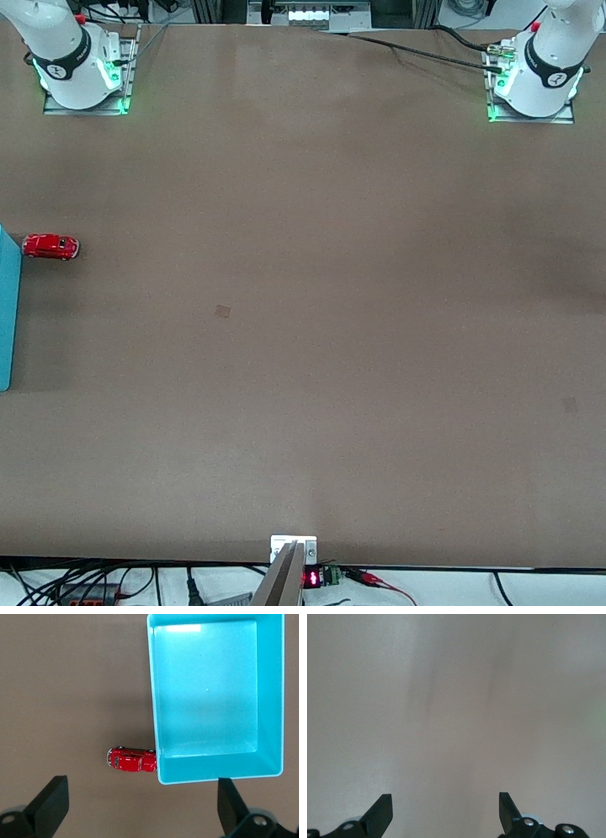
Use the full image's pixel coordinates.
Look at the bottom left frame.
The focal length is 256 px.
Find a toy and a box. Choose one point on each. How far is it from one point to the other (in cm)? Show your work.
Toy: at (131, 760), depth ~ 54.2 cm
Box: at (220, 769), depth ~ 51.7 cm
Gap across the image ~ 18.4 cm
Depth gap = 54.2 - 51.7 = 2.5 cm
Straight-line distance = sqrt(gap across the image**2 + depth gap**2) = sqrt(18.4**2 + 2.5**2) = 18.6 cm
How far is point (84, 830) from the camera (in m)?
0.599
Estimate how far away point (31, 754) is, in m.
0.572
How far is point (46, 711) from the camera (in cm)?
56.0
